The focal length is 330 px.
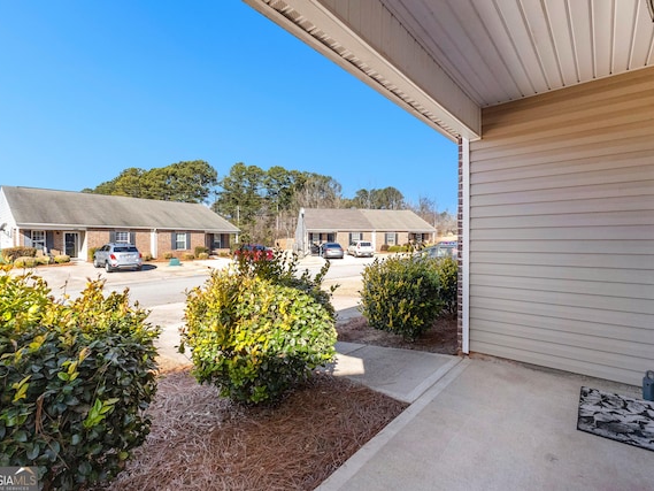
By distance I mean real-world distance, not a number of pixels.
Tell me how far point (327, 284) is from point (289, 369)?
8.40 meters

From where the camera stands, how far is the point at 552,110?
3359 millimetres

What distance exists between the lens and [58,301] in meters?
2.07

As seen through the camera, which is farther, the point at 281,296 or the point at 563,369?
the point at 563,369

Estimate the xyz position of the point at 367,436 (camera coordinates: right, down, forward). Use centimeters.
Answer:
(28, 134, 235)

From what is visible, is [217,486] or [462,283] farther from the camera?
[462,283]

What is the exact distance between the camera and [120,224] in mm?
20468

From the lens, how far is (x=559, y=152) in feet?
10.9

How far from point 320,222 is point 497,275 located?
25341 millimetres

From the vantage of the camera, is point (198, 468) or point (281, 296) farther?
point (281, 296)

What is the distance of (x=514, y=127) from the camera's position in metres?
3.60

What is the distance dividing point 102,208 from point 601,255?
2441cm

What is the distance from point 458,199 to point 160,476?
381 centimetres

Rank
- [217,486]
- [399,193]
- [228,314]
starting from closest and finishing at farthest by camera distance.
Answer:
[217,486], [228,314], [399,193]

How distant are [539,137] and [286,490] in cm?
381

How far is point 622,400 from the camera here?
109 inches

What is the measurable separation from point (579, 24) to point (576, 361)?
2919 millimetres

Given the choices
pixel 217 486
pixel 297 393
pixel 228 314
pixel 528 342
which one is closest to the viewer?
pixel 217 486

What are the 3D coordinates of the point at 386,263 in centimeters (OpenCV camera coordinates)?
(86, 27, 481)

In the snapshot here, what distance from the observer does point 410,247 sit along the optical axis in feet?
16.2

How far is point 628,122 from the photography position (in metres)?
2.95

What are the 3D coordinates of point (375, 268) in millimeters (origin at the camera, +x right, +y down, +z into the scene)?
(689, 328, 4751)

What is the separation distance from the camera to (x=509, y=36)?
2399mm
